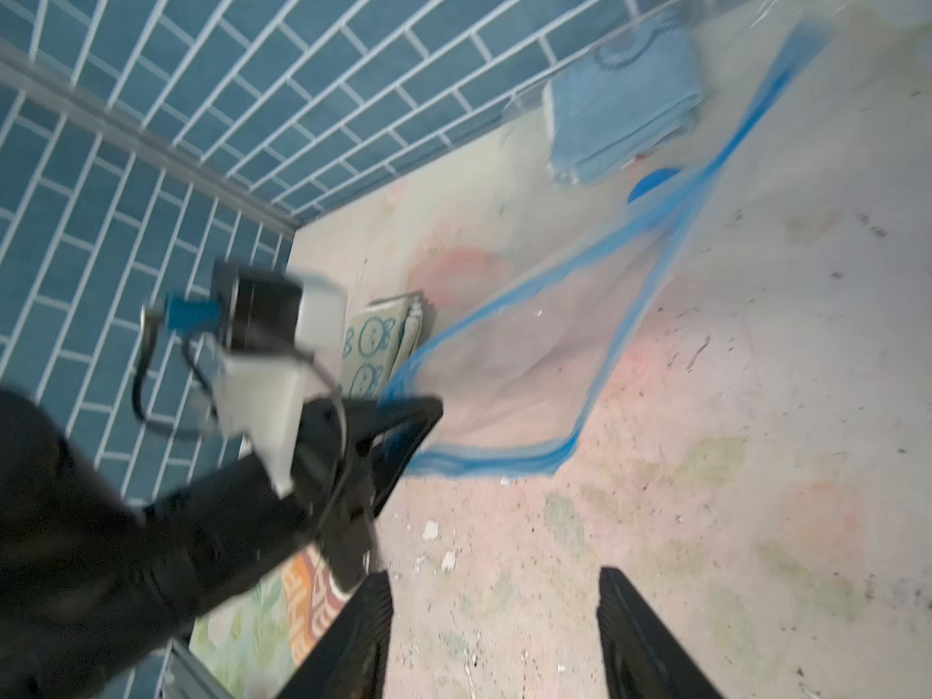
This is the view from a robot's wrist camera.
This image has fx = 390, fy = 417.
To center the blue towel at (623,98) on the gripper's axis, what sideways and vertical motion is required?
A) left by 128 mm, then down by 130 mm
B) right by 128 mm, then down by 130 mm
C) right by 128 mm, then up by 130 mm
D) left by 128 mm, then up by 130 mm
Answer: C
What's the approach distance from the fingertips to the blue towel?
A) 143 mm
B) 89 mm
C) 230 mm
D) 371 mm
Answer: D
